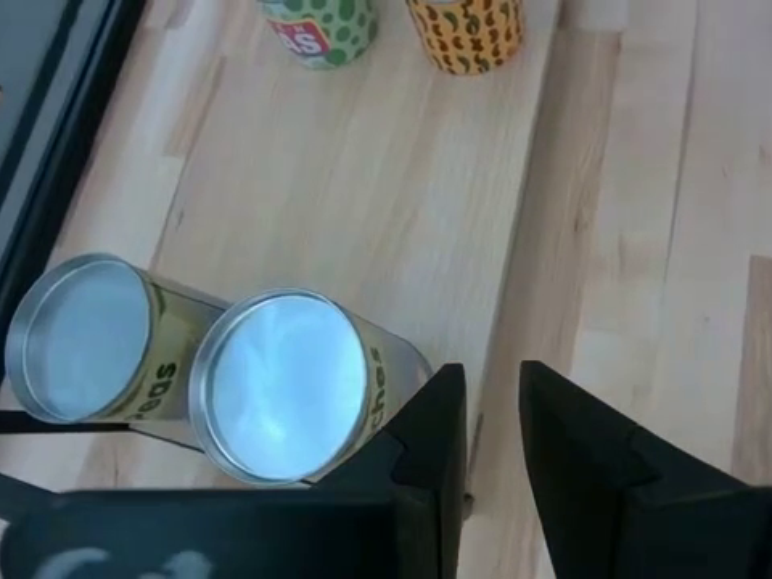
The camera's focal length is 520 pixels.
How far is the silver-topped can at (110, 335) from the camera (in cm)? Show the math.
Physical span ≈ 6.1 cm
Endpoints: (79, 421), (135, 268)
Span in the image = √((135 - 79)² + (421 - 268)²) = 163 px
Distance from the camera = focal length × physical span / span in the image = 520 × 6.1 / 163 = 19.5 cm
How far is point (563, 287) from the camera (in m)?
0.31
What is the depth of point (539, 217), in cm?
32.3
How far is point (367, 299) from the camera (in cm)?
28.6
